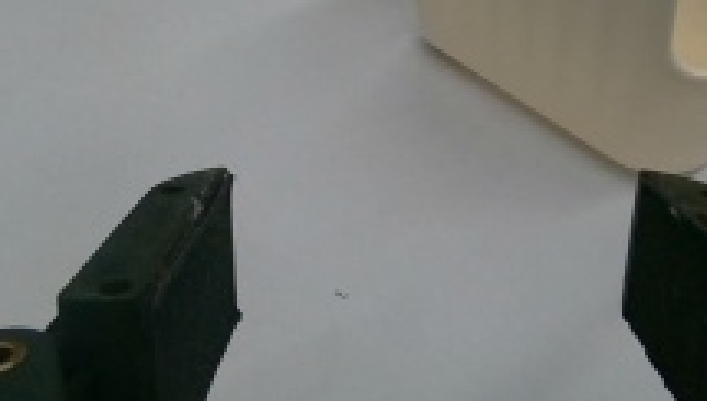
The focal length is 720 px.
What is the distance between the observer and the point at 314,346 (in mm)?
204

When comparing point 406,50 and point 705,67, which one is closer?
point 705,67

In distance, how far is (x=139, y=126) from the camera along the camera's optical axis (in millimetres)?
277

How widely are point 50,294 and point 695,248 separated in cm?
19.5

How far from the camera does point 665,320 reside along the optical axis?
0.09 m

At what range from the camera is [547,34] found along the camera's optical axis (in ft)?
0.75

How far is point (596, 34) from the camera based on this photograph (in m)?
0.21

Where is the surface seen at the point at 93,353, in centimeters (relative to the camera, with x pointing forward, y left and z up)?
(7.2, 2.6, -1.5)

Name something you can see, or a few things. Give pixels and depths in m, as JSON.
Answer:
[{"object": "cream tray", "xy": [590, 1], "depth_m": 0.204}]

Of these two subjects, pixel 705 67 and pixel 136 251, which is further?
pixel 705 67

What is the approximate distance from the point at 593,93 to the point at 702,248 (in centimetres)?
15.3

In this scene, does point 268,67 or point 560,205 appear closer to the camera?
point 560,205

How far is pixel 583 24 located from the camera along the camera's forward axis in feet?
0.69

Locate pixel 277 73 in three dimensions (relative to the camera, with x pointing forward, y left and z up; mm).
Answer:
(292, 31, 52)

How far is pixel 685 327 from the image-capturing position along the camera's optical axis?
3.45 inches

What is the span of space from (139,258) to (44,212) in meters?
0.19

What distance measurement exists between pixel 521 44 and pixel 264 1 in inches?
5.46

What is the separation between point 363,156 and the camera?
256 millimetres
